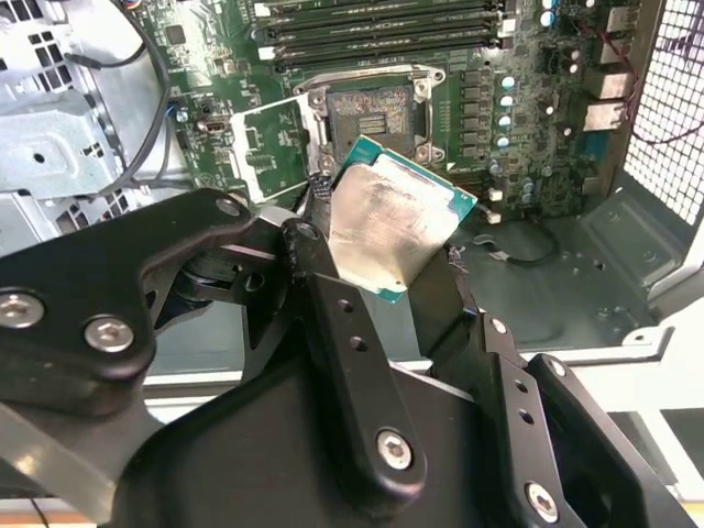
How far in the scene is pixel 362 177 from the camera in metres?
0.135

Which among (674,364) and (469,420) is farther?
(674,364)

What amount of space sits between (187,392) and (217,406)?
0.213m

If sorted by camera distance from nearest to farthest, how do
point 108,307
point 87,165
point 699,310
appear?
point 108,307
point 699,310
point 87,165

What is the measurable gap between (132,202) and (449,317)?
0.324m

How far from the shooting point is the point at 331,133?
12.21 inches

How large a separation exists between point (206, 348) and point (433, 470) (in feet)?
0.740

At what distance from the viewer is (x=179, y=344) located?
0.276 m

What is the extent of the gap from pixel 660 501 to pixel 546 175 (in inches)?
11.18

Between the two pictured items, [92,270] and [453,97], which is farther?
[453,97]

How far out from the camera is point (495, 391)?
3.51 inches

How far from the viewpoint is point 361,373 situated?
0.072 meters

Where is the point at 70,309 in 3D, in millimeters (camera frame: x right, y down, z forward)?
(-39, 7, 61)

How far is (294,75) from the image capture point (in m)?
0.293

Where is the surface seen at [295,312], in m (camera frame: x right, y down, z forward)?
(-0.011, 0.011, 0.091)

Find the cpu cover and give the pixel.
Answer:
[273,144]

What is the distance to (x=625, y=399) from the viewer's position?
0.244 meters

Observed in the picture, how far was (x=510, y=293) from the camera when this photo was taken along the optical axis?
0.953 feet
